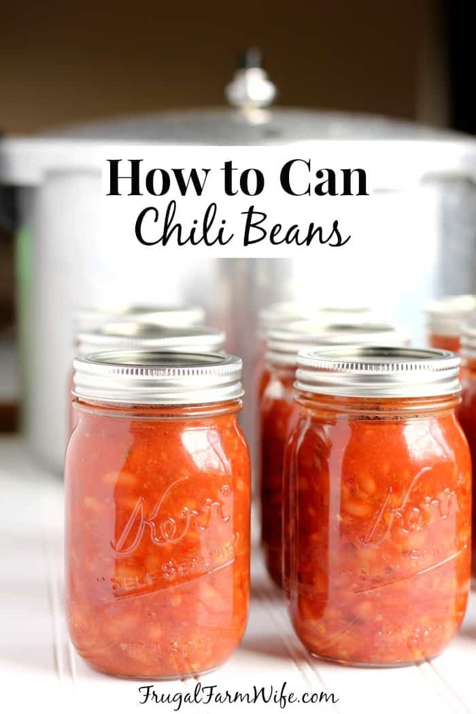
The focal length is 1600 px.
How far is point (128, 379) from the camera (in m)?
0.684
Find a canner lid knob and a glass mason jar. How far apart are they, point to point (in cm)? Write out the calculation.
Canner lid knob: at (250, 83), depth ≈ 113.6 cm
Glass mason jar: at (157, 515), depth ≈ 68.0 cm
Gap in the image plane ≈ 26.6 cm
Depth gap = 113.6 − 68.0 = 45.6 cm
Total distance = √(gap in the image plane² + depth gap²) = √(26.6² + 45.6²) = 52.8 cm
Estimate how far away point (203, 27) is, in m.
1.525
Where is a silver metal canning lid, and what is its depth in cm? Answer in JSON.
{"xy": [157, 377], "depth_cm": 68.2}
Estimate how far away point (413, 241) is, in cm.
106.1
